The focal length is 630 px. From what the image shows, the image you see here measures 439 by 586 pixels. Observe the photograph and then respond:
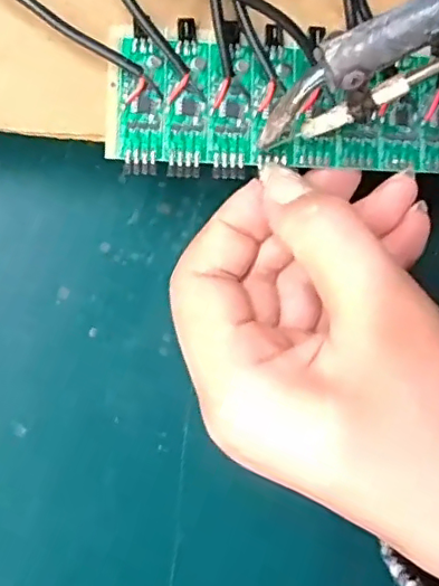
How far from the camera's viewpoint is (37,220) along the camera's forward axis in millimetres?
211

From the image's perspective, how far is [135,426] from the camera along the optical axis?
21.7cm

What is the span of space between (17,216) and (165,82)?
0.070m

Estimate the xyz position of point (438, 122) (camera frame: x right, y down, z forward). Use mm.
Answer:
(68, -55, 201)

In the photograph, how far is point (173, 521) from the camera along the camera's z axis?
22.0 cm

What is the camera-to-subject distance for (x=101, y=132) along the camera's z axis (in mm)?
182

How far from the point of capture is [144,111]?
0.601ft

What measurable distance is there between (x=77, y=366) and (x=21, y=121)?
0.084m

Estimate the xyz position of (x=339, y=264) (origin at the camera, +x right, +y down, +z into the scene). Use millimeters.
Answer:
(30, -8, 164)

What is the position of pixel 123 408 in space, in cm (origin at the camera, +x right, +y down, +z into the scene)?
(-3.4, 3.8, 21.7)

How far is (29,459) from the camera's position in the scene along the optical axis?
0.210 meters

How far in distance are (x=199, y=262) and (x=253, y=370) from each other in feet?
0.125

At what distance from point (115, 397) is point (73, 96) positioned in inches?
3.97

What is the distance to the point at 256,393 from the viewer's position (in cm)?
16.4

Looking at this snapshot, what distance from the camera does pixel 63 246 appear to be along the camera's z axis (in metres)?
0.213

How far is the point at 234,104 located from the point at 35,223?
79 mm

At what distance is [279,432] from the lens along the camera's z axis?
0.537 feet
